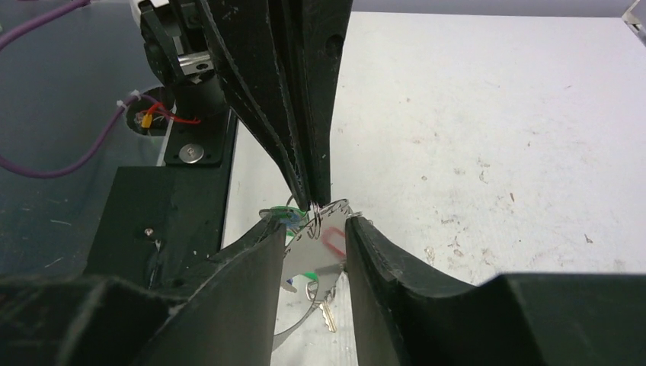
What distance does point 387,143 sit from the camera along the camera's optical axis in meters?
0.443

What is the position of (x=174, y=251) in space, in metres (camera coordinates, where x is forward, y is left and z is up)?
(0.349, 0.155, -0.073)

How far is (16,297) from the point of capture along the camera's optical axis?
33 mm

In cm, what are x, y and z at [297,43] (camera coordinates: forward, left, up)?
(12.0, 0.8, 5.0)

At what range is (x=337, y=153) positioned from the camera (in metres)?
0.431

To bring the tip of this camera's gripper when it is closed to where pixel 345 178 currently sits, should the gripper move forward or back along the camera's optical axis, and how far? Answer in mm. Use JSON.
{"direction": "forward", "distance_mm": 261}

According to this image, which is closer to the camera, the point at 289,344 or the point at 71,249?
the point at 289,344

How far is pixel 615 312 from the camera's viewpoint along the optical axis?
0.105ft

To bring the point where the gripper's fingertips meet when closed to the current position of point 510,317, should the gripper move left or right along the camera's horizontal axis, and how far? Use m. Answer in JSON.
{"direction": "right", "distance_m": 0.022}

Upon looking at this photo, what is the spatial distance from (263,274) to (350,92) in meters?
0.424

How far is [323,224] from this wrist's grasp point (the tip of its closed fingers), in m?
0.022

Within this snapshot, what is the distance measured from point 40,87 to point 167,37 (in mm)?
286

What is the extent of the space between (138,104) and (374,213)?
35.3cm

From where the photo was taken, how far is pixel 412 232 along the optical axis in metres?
0.376

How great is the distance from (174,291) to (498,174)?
443 millimetres

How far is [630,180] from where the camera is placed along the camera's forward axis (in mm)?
429

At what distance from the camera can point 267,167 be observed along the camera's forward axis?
41.4cm

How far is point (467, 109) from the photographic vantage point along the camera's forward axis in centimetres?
48.6

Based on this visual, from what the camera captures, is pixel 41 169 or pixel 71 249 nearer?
pixel 71 249

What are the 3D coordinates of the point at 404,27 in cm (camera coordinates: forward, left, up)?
(58.9, -14.9, 27.7)

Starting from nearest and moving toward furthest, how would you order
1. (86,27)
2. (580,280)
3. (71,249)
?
1. (580,280)
2. (71,249)
3. (86,27)

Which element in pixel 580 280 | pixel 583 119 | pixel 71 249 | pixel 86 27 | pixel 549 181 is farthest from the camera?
pixel 86 27

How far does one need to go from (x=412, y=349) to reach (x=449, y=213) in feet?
1.172

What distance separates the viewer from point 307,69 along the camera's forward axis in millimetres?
125

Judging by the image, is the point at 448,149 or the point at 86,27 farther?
the point at 86,27

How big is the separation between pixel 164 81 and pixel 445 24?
1.633 feet

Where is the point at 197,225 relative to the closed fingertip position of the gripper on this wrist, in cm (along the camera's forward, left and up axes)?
(21.7, 13.3, -2.9)
